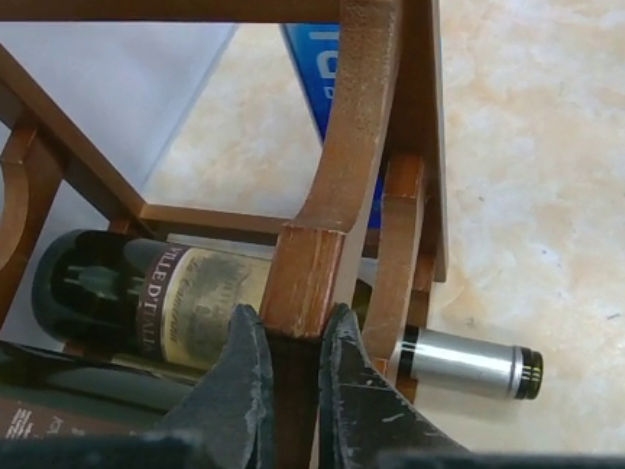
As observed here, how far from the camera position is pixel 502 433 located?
0.36 meters

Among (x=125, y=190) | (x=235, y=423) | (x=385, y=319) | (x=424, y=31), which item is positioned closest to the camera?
(x=235, y=423)

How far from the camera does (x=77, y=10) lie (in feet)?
0.78

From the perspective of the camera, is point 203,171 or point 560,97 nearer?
point 560,97

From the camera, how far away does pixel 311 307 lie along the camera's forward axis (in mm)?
144

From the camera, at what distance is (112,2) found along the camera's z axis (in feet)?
0.76

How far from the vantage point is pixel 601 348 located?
0.37 meters

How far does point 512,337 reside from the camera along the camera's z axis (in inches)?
14.99

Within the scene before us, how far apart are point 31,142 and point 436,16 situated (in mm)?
216

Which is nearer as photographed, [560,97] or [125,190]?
[125,190]

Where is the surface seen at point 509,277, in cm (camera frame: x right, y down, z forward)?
(12.5, 2.7, 39.7)

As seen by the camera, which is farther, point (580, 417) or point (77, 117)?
point (77, 117)

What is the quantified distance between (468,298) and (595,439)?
10.7cm

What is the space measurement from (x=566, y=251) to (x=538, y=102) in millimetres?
116

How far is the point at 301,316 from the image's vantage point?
0.469 ft

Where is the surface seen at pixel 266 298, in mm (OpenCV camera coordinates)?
(-11, 15, 148)

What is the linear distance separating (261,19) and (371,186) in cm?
8.7

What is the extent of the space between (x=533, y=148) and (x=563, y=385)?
163mm

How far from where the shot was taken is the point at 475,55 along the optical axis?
0.48 meters

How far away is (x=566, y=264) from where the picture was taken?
0.39 m

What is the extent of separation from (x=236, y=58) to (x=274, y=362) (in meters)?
0.43

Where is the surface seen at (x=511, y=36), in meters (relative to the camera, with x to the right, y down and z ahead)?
(0.150, -0.149, 0.476)

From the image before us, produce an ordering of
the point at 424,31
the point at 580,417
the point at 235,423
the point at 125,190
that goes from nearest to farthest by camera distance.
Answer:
1. the point at 235,423
2. the point at 424,31
3. the point at 580,417
4. the point at 125,190
